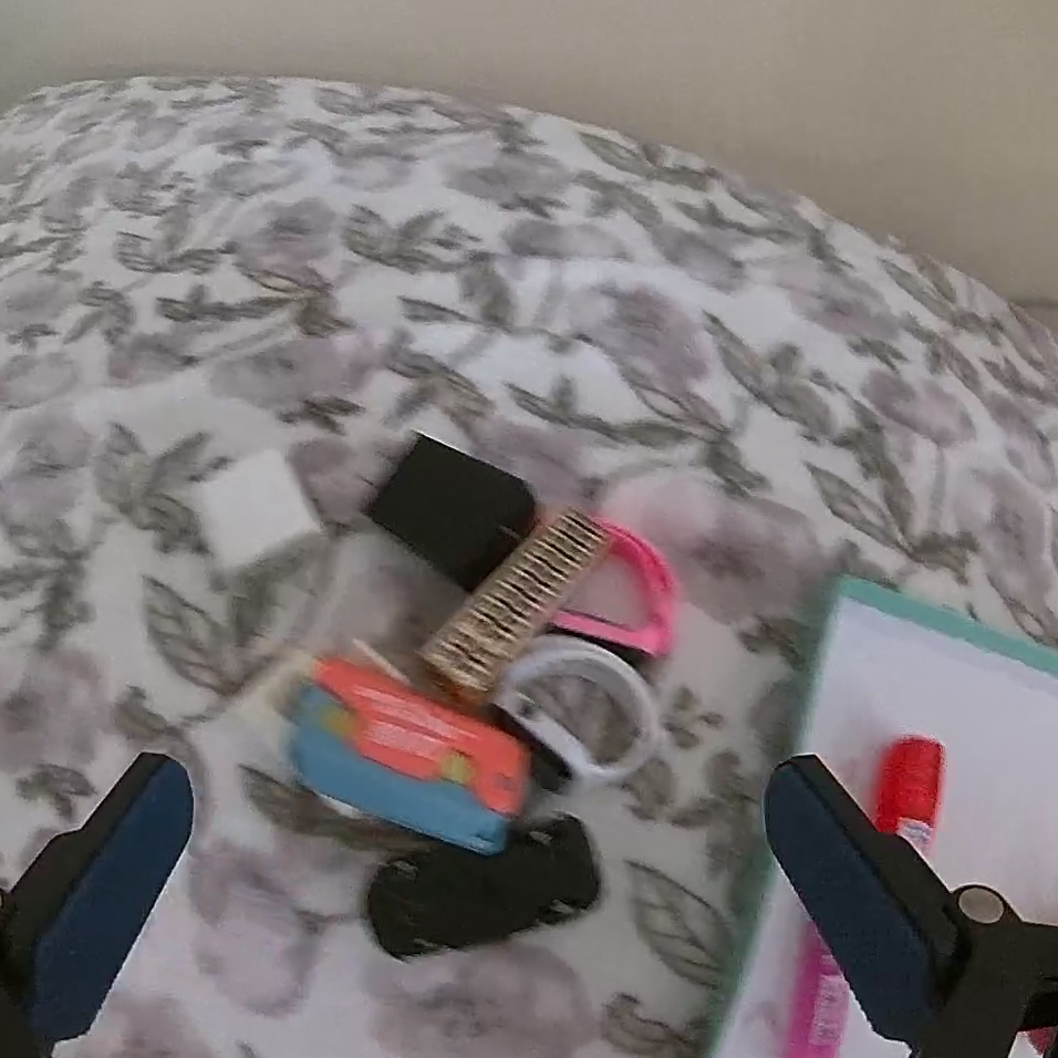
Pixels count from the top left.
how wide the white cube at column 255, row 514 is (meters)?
It measures about 0.042 m.
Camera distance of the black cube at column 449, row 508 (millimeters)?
Maybe 234 mm.
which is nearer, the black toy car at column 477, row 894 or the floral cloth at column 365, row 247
Should be the black toy car.
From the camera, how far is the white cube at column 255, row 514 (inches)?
Estimated at 9.5 in.
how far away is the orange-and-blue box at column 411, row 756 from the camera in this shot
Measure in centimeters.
Approximately 19.0 cm.
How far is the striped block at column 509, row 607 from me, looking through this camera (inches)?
Looks like 8.5 in.
